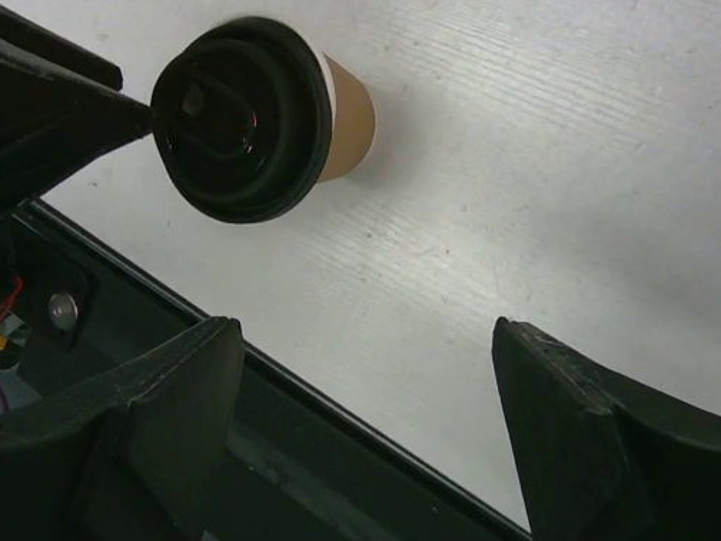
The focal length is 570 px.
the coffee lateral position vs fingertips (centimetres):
4 to the left
